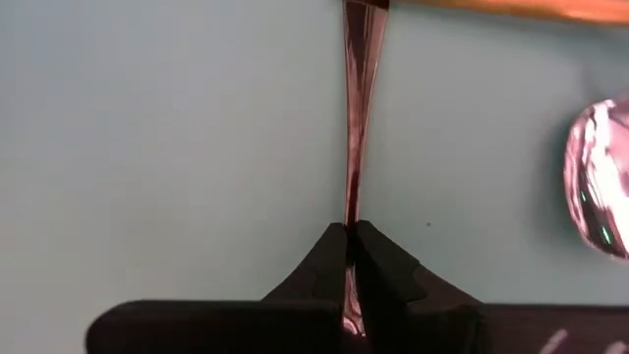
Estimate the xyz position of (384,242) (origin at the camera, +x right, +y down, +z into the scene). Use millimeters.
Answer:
(18, 17, 87)

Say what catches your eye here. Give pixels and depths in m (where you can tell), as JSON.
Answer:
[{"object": "teal table", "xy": [168, 139], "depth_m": 0.105}, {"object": "dark spoon", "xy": [359, 109], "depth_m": 0.102}, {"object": "shiny silver spoon bowl", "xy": [600, 182], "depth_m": 0.092}, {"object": "copper-gold handle", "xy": [531, 9]}]

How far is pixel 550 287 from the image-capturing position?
10.1 cm

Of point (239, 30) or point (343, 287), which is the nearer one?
point (343, 287)

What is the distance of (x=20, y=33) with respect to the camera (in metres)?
0.106

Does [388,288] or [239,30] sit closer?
[388,288]

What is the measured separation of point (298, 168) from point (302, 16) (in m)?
0.049

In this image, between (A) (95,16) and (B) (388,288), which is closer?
(B) (388,288)

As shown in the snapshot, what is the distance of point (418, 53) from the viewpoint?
10.0 cm

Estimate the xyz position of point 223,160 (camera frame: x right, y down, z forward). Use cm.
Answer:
(-3.1, -0.6, 10.4)

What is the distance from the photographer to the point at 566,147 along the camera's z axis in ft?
0.322

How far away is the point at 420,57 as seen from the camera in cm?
10.0

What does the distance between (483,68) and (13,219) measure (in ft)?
0.540

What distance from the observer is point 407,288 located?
62 millimetres

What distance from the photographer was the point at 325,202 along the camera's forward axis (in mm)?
103

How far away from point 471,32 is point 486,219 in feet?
0.194

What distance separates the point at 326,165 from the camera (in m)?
0.103
